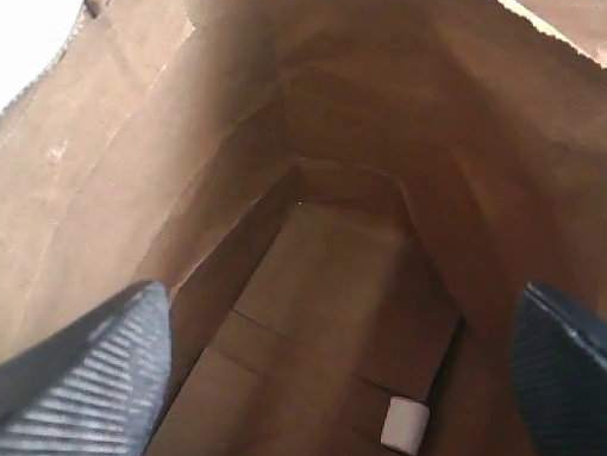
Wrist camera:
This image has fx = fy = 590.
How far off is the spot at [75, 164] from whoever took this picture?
Roughly 201 mm.
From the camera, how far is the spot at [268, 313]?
395 mm.
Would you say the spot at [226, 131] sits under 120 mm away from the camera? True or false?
False
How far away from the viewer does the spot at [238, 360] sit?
Maybe 386 mm.
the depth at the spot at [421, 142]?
Somewhere near 291 mm.
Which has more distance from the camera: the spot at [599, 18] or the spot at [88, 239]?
The spot at [599, 18] is the more distant one.
